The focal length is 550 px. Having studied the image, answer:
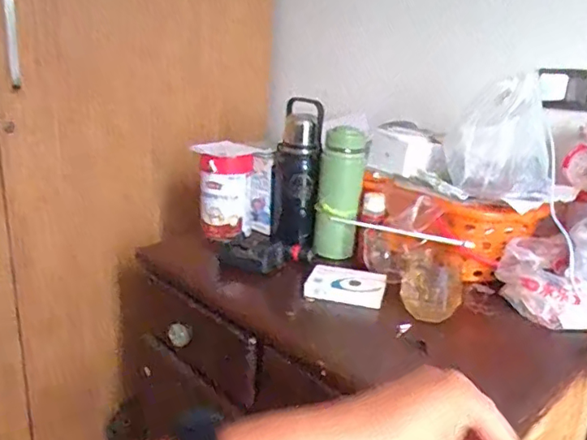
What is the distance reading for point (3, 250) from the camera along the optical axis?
1.33 metres

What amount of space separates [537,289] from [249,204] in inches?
21.68

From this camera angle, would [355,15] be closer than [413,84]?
Yes

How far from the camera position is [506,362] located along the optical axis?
0.85 m

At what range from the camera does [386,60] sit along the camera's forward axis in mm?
1358

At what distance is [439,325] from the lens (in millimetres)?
863

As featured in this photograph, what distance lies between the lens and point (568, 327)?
790 millimetres

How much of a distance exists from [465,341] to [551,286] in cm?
15.2

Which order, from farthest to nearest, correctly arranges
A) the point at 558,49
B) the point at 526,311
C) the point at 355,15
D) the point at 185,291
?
the point at 558,49 > the point at 355,15 > the point at 185,291 > the point at 526,311

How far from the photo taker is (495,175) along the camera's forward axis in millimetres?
897

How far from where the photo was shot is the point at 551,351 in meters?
0.83

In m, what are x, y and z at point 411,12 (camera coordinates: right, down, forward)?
(0.276, -0.485, 1.280)

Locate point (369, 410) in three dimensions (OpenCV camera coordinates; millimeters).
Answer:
(39, 99, 284)

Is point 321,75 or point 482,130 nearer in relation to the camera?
point 482,130

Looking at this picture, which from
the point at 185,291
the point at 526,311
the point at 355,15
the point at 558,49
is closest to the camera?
the point at 526,311

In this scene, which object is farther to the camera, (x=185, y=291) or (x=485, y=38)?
(x=485, y=38)

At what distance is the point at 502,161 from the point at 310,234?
36.3cm

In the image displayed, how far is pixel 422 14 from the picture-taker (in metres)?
1.29

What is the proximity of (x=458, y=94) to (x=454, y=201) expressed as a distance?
63.0 centimetres

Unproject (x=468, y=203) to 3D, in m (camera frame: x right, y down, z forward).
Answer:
(0.286, -0.027, 0.895)

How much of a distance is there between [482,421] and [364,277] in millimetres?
580

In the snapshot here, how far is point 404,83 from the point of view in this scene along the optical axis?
54.36 inches

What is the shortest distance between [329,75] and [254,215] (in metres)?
0.44
